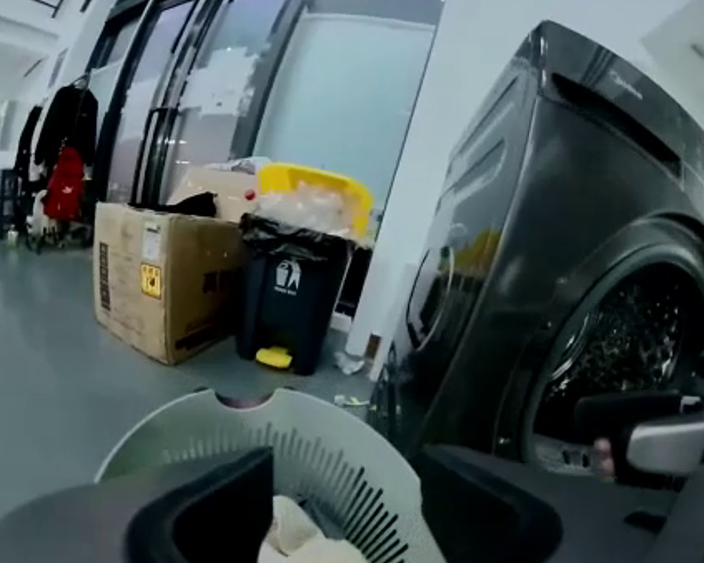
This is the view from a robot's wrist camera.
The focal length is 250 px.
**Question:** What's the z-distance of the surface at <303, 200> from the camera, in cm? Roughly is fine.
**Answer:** Its depth is about 76cm.

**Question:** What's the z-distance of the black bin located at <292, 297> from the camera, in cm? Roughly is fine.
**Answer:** Its depth is about 83cm.

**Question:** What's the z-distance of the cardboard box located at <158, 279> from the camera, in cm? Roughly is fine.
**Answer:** Its depth is about 63cm.

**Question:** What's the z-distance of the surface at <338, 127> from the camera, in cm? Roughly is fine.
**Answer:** Its depth is about 139cm.

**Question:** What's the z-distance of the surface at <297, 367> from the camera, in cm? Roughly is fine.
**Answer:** Its depth is about 89cm.

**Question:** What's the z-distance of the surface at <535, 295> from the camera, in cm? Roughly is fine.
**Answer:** Its depth is about 22cm.

